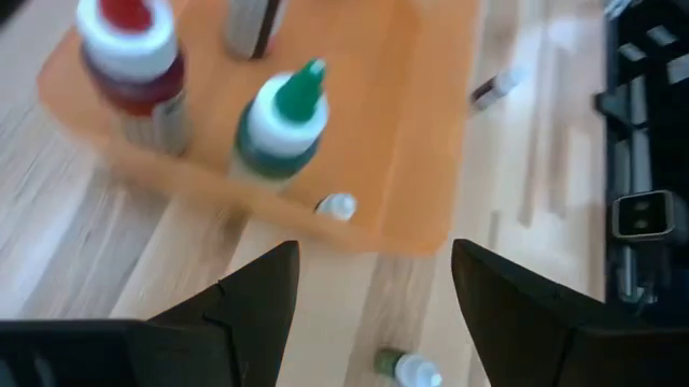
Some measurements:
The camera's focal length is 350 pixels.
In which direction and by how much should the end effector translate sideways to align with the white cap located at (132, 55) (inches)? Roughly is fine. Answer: Approximately 3 in to the left.
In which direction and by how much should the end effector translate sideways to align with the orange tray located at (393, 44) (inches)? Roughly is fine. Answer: Approximately 1 in to the right.
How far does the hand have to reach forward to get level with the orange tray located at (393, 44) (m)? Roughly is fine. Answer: Around 0.22 m forward.
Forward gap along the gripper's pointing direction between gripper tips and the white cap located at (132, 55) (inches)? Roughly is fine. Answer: About 1 in along the axis.
